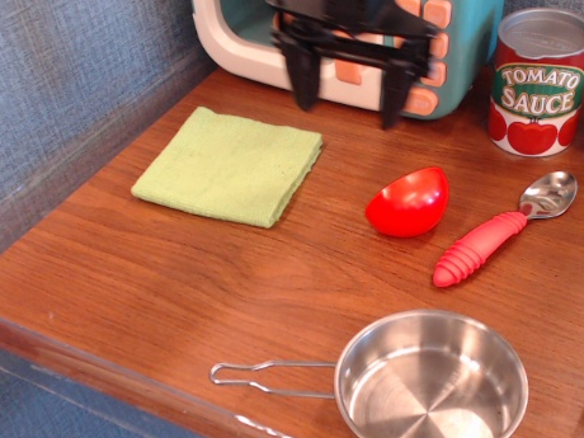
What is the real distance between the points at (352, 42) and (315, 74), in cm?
3.9
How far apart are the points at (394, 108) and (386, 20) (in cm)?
5.0
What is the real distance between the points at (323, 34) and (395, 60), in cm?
5.3
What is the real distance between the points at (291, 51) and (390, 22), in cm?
6.2
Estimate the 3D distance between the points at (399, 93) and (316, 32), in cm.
6.4
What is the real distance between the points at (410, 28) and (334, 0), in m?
0.045
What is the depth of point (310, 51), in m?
0.464
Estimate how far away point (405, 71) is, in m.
0.440
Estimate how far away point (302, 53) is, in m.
0.456
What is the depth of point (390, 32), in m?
0.431
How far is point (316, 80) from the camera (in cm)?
49.0
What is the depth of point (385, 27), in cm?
43.3
